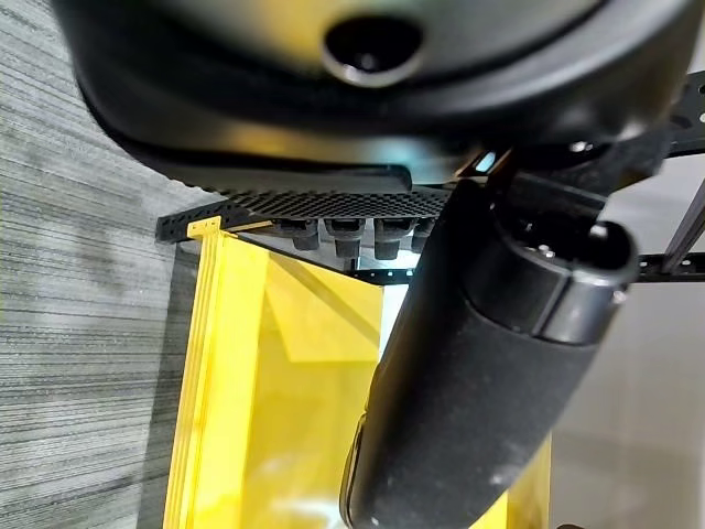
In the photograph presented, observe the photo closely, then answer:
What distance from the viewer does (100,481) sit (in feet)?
1.893

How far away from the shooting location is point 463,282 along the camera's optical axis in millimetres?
68

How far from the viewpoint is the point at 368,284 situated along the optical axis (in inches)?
30.96

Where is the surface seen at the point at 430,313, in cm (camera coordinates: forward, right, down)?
(7.4, 1.4, 0.8)

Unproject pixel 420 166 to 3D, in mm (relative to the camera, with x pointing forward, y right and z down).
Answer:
(63, 10, -21)

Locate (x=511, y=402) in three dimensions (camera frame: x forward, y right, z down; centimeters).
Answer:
(7.5, 3.2, 2.8)

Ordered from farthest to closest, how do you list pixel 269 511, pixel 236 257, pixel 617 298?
pixel 269 511 > pixel 236 257 > pixel 617 298

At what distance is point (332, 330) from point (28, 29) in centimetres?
66.6

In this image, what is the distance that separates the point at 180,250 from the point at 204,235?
0.523ft

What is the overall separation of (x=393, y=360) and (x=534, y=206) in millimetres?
50

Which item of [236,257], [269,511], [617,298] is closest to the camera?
[617,298]

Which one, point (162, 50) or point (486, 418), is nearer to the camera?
point (162, 50)

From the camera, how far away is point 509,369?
7.1cm

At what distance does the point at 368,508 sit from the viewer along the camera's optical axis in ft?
0.333

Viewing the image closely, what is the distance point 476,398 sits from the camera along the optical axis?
3.04 inches

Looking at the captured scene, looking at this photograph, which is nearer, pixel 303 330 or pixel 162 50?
pixel 162 50

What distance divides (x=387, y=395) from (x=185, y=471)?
1.779 ft

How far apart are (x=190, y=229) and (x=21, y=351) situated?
11.63 inches

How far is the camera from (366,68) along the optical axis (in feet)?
0.150

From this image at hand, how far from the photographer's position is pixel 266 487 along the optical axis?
585mm

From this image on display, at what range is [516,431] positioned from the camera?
78 millimetres

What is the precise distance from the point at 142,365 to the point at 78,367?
9.5cm

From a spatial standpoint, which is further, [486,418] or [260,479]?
[260,479]
